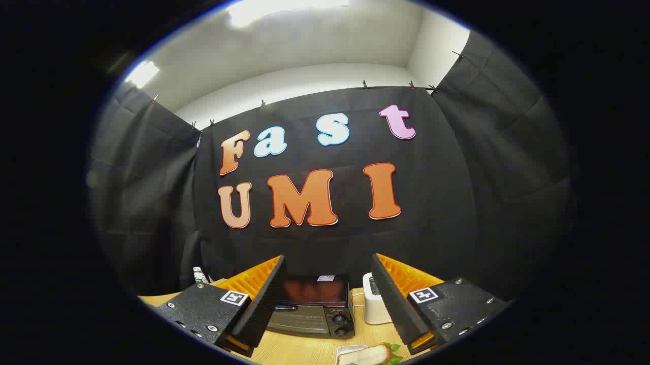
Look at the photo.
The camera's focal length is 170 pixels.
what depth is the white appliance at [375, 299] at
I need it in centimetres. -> roughly 31.1 cm
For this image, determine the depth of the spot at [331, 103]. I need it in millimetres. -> roughly 945 mm
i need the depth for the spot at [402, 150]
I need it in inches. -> roughly 30.9 in
